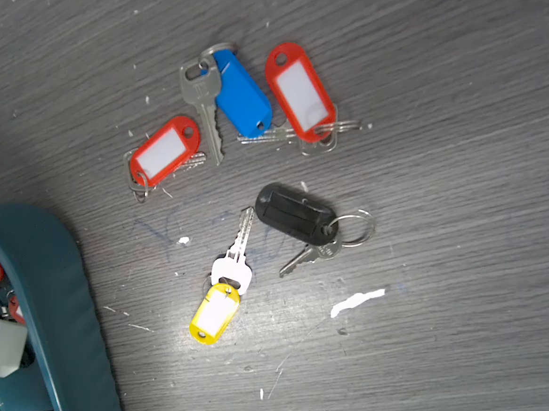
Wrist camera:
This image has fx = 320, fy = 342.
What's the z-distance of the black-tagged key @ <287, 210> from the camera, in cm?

~18.3 cm

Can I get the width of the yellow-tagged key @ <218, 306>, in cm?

~2.3 cm

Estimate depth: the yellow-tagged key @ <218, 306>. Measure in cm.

~20.9 cm

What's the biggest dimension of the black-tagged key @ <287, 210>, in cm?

~4.9 cm

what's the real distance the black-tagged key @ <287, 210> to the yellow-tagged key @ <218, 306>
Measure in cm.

~7.4 cm

